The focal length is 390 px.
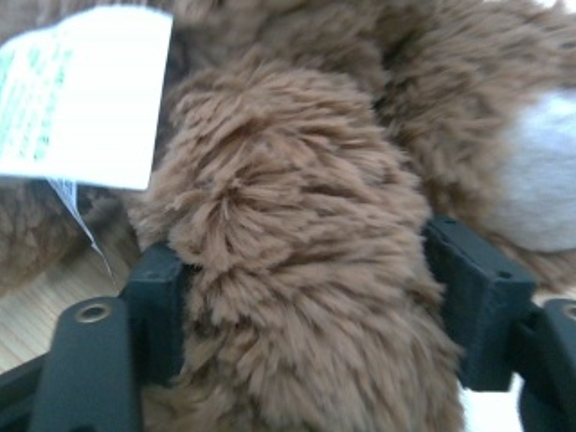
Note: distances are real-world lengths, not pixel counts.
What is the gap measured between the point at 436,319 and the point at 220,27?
75 millimetres

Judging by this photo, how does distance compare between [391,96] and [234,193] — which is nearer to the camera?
[234,193]

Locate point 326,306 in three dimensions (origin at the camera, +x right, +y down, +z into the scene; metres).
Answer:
(0.007, 0.016, 0.070)

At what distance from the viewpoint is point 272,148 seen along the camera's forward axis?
0.078 m

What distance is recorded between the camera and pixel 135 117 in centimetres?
8.4

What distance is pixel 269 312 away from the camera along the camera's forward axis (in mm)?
70

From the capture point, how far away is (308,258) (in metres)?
0.073

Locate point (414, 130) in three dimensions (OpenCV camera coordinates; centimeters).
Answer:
(3.0, -2.0, 9.4)

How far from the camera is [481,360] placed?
0.073 metres

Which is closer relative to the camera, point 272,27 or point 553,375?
point 553,375

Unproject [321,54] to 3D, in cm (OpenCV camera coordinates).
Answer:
(0.7, -3.6, 8.6)

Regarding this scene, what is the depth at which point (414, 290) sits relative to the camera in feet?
0.247

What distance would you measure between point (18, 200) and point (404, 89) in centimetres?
11.5

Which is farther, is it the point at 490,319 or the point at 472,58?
the point at 472,58

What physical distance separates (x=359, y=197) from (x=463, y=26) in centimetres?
5.2

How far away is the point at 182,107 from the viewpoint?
3.23 inches

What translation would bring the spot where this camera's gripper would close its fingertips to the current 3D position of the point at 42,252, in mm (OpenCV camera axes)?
(-90, 6, 19)

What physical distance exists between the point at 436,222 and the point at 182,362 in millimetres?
62

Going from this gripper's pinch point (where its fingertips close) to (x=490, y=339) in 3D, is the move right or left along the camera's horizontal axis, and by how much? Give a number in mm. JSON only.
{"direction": "right", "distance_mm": 32}

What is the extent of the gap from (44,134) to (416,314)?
0.095 metres

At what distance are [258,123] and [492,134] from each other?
0.054m

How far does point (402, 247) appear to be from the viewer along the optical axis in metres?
0.075

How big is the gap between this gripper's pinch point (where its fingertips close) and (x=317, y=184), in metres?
0.038

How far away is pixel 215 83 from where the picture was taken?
0.082 meters

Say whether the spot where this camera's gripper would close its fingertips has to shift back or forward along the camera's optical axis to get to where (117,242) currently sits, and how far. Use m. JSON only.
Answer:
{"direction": "forward", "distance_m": 0.053}
